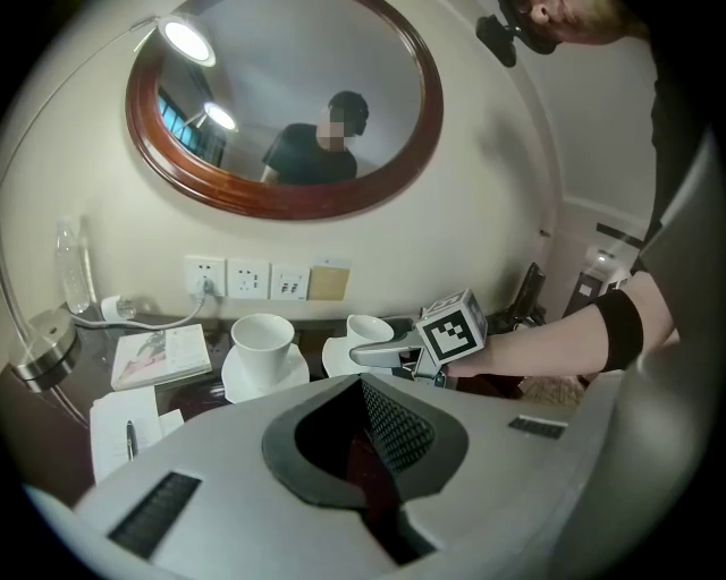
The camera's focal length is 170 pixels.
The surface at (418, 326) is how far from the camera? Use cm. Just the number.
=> 20.2
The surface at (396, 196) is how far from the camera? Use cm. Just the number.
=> 42.7
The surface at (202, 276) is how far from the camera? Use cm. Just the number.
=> 29.0
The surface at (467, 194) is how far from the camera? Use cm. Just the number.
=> 54.1
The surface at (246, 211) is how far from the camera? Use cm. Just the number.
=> 27.6
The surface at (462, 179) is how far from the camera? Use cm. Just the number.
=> 50.1
